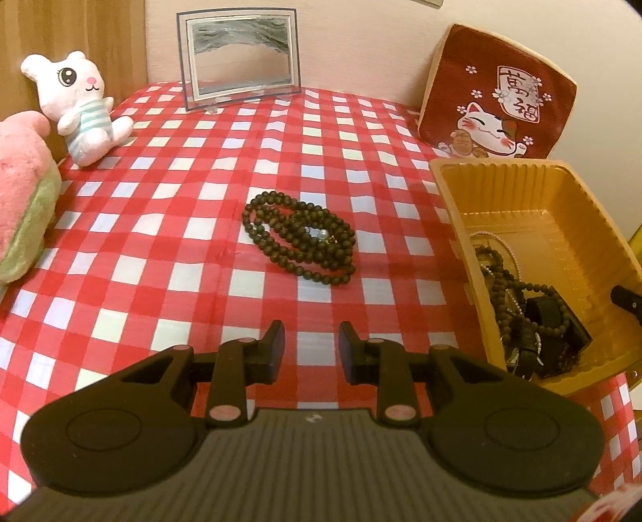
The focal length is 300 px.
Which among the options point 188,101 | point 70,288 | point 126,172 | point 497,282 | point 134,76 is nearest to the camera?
point 70,288

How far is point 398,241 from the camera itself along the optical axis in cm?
28.7

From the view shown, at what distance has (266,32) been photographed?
0.40 metres

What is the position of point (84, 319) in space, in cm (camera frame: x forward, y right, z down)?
(18.2, -18.3, 5.2)

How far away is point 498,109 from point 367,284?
366 mm

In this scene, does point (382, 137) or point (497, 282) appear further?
point (382, 137)

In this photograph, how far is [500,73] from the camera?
1.050 feet

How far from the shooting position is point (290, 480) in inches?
1.62

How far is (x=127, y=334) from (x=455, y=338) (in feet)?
0.86

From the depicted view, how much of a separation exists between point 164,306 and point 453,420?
0.693 ft

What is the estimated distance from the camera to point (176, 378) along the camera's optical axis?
71mm

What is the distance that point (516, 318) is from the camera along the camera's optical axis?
0.20m

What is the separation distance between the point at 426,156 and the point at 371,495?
18.02 inches

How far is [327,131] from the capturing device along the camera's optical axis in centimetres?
42.1

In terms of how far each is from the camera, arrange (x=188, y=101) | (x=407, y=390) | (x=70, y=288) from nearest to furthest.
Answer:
(x=407, y=390)
(x=70, y=288)
(x=188, y=101)

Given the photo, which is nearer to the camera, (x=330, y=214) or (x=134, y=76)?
(x=330, y=214)

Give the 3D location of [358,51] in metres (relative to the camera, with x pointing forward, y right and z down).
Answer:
(0.487, 0.088, -0.399)

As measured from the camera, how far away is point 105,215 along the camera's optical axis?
0.839ft

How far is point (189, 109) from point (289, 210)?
0.28 meters

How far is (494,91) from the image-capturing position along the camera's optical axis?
1.133 ft

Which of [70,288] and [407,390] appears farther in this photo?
[70,288]

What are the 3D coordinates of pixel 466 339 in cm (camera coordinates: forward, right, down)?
(22.5, 13.1, 7.3)

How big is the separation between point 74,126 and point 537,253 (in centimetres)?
56.1
